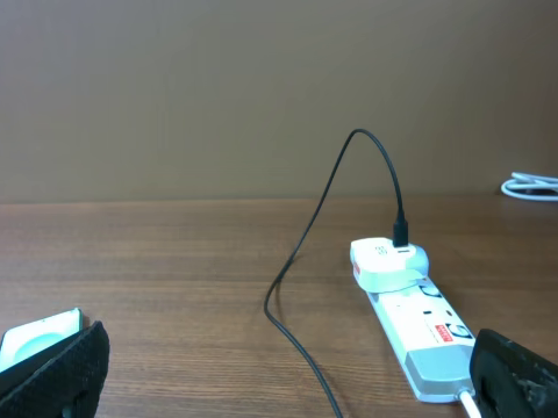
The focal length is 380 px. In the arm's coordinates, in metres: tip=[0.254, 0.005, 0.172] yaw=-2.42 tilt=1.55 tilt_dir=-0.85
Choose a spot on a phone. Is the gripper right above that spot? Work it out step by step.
Phone: at (31, 337)
Spot straight below the gripper: below the image
Error right in the image ≈ -0.255 m
Error up in the image ≈ 0.193 m
Image right, in the arm's axes = (cos(yaw), sin(yaw)) = (cos(-2.42), sin(-2.42)) = (-0.751, -0.661)
Image up, in the arm's axes = (-sin(yaw), cos(yaw)) = (0.661, -0.751)
Move = error right × image right + error up × image up = -0.255 × (-0.751, -0.661) + 0.193 × (0.661, -0.751) = (0.319, 0.024) m
Goal = tip + move = (0.254, 0.005) + (0.319, 0.024) = (0.573, 0.029) m
Distance to move = √(0.319² + 0.024²) = 0.320 m
Lined up (within 0.02 m)? 0.320 ≥ 0.02, so no
